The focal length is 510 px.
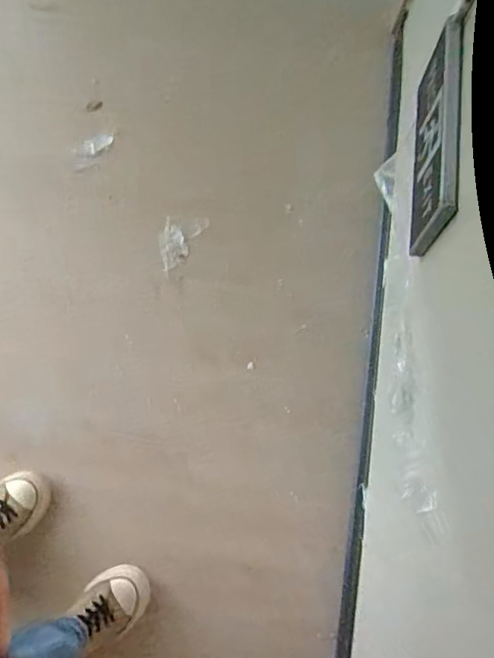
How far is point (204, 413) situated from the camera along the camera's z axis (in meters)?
1.015

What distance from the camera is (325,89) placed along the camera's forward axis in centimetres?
129.6

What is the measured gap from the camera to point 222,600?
3.028 feet

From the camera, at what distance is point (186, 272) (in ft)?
3.661

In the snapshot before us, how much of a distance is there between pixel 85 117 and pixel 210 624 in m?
1.110

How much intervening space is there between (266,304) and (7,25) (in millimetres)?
1012

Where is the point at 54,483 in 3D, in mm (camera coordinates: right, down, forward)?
(-362, 291, 955)

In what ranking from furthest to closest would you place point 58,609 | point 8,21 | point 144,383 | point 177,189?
point 8,21 > point 177,189 > point 144,383 > point 58,609

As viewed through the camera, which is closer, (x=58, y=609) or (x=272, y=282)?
(x=58, y=609)

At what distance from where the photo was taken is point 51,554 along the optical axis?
906 mm

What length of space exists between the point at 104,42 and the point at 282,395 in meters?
1.067

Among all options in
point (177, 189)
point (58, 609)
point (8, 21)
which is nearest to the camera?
point (58, 609)

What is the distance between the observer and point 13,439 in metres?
0.999

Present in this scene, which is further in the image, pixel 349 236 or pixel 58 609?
pixel 349 236

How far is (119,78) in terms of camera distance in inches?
47.46

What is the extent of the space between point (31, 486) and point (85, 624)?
0.254 metres

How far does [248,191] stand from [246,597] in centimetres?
84.0

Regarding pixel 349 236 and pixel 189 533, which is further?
pixel 349 236

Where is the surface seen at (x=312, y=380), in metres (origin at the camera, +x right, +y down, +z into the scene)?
(0.132, 0.105, 1.025)

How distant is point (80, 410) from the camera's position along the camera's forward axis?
1029 mm

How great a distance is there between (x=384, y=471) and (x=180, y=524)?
39.1cm

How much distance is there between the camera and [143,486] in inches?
38.35

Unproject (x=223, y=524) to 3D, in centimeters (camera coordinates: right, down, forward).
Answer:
(-4.4, 36.7, 95.4)
